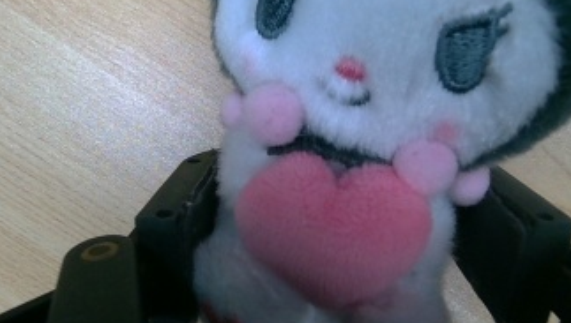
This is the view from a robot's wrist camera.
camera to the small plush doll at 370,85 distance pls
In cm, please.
5.8 centimeters
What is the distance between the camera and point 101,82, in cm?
11.1 centimeters
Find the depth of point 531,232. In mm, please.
63 millimeters
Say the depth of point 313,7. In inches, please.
2.3 inches
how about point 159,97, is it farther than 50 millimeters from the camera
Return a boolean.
True
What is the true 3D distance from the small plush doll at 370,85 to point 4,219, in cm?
12.3 centimeters
